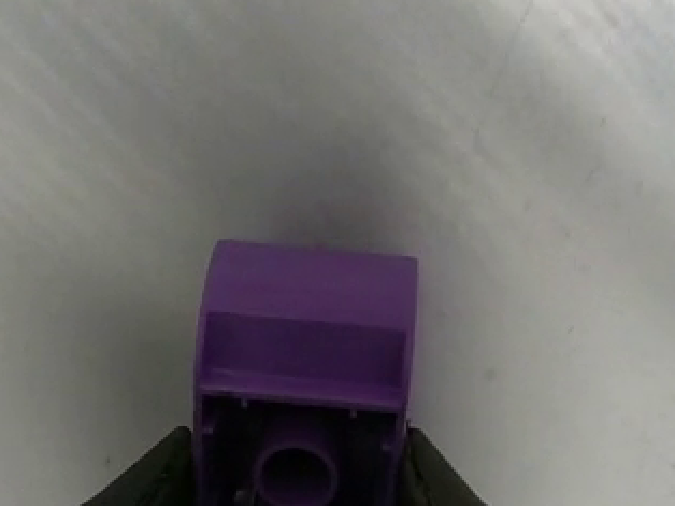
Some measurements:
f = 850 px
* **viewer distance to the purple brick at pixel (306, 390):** 4.6in.
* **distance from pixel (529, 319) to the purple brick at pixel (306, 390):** 1.8in.
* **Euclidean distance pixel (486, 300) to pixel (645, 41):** 1.8in.
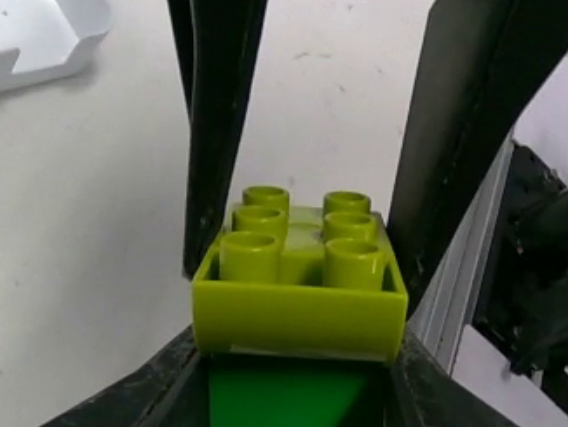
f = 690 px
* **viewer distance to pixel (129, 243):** 13.5in.
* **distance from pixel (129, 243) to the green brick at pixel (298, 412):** 9.5in.
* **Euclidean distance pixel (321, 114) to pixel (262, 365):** 14.3in.
